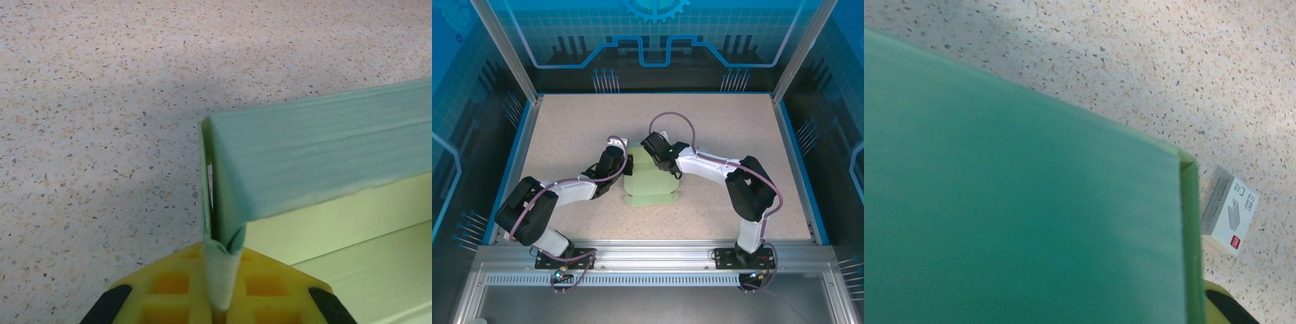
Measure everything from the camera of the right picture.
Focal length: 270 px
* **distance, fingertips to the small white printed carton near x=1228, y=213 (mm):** 157
